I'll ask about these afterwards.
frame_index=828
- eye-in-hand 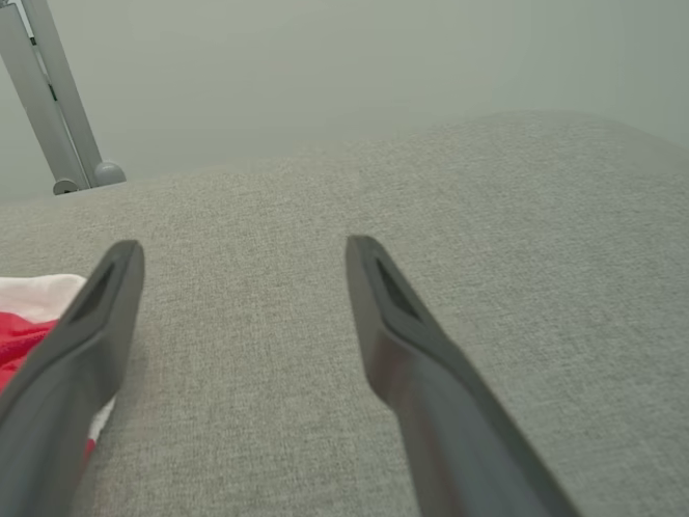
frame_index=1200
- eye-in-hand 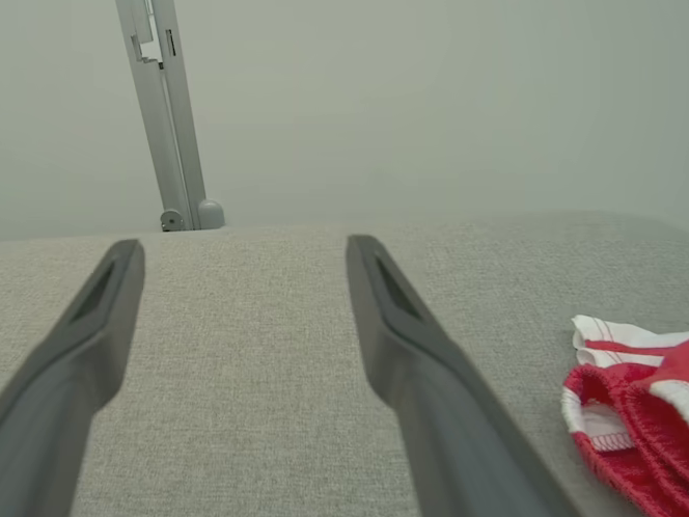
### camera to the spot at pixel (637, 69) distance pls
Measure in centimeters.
70.8

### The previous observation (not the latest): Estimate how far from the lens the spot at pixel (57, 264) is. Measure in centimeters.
26.7

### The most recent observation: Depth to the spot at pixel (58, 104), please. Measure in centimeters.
65.2

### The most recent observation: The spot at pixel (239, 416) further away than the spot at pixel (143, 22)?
No

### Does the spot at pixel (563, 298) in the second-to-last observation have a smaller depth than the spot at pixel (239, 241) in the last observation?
Yes

